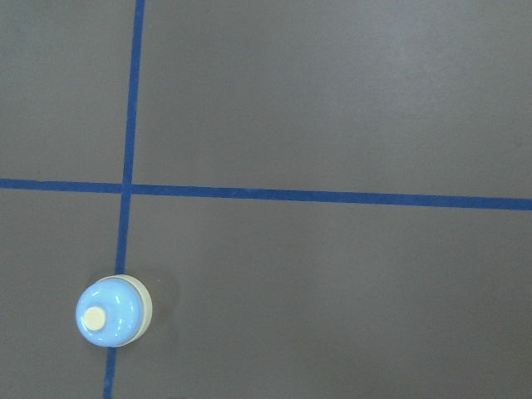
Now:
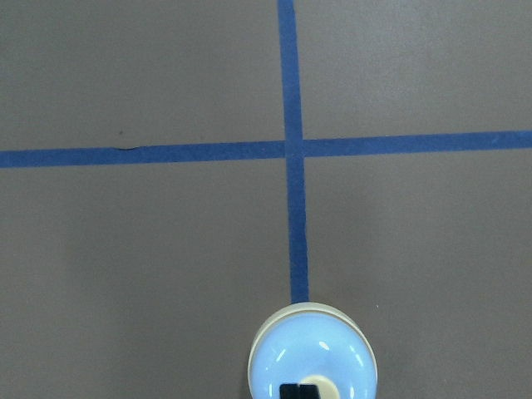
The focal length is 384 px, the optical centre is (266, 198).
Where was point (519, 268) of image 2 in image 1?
[239, 268]
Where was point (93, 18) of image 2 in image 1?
[28, 104]
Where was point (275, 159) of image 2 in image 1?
[115, 194]
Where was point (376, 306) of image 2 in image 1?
[159, 282]
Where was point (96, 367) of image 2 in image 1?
[10, 301]
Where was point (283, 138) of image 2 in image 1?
[121, 182]
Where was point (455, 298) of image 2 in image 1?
[202, 281]
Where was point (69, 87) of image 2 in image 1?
[11, 143]
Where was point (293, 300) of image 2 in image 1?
[115, 272]
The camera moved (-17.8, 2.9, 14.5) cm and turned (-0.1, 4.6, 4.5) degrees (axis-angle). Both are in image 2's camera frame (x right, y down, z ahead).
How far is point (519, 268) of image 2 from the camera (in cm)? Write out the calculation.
Same point in image 1: (239, 268)
Lens distortion: small
Without the rotation = (239, 268) rotated by (0.1, -4.6, -4.5) degrees = (213, 271)
Disparity in x = 213 - 519 = -306 px
Pixels from centre = 213 - 266 = -53 px
Depth = (focal length * move right - pixels from centre * move ahead) / disparity = (384 * (-17.8) - (-53) * 14.5) / (-306) = (-6835.2 - (-768.5)) / (-306) = -6066.7 / (-306) = 19.8 cm
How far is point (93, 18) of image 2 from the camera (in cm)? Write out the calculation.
Same point in image 1: (28, 104)
Lens distortion: small
Without the rotation = (28, 104) rotated by (0.1, -4.6, -4.5) degrees = (-24, 119)
Disparity in x = -24 - 93 = -117 px
Pixels from centre = -24 - 266 = -290 px
Depth = (focal length * move right - pixels from centre * move ahead) / disparity = (384 * (-17.8) - (-290) * 14.5) / (-117) = (-6835.2 - (-4205)) / (-117) = -2630.2 / (-117) = 22.5 cm
